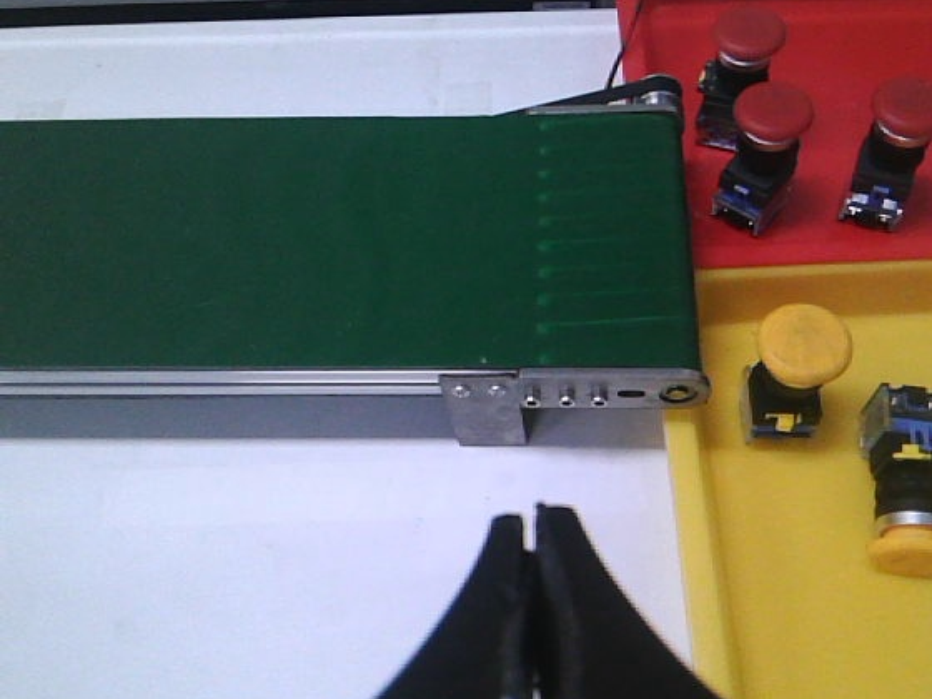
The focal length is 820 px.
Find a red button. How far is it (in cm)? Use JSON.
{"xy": [774, 112], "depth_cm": 40.0}
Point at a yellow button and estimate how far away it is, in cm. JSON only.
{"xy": [804, 342], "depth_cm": 33.6}
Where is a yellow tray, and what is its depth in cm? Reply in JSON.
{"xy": [871, 669], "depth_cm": 34.2}
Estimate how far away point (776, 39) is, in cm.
42.8
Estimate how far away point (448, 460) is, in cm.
40.4
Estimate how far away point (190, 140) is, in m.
0.42
